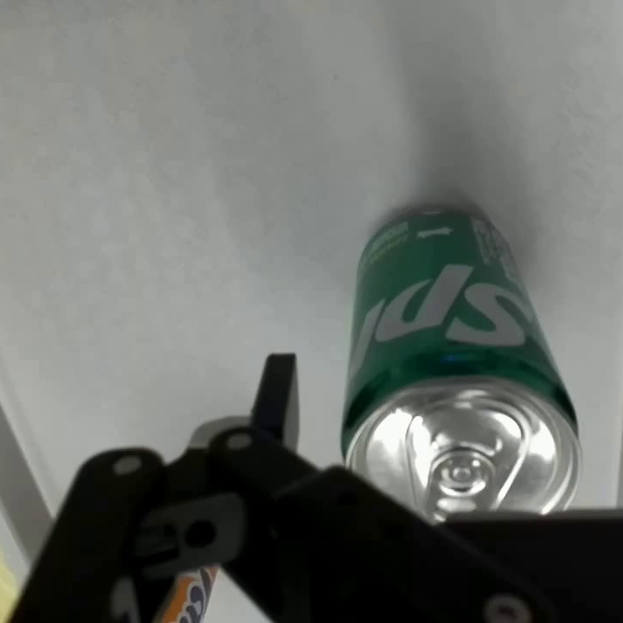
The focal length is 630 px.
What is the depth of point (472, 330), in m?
0.147
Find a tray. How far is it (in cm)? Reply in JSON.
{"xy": [114, 170], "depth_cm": 22.5}
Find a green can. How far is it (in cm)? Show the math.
Position in the image: (460, 425)
Edges: (349, 370), (550, 355)
Size in pixels = √((550 - 349)² + (370 - 355)²) = 202 px
Real size ≈ 4.9 cm
Distance from the camera = focal length · real size / size in pixels = 630 · 4.9 / 202 = 15.3 cm
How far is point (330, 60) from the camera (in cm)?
20.4
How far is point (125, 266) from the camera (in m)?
0.243
